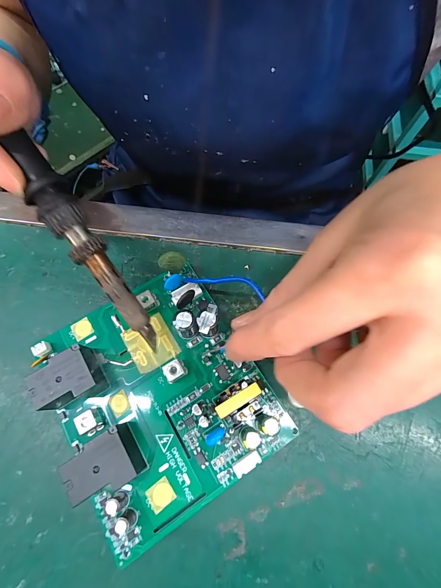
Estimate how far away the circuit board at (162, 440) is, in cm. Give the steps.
Edges: (73, 321), (197, 512)
Actual span: about 12.9 cm
Span in the image = sqrt((197 - 73)^2 + (512 - 321)^2) = 228 px
Focal length: about 280 px
Depth = focal length * actual span / span in the image = 280 * 12.9 / 228 = 15.8 cm
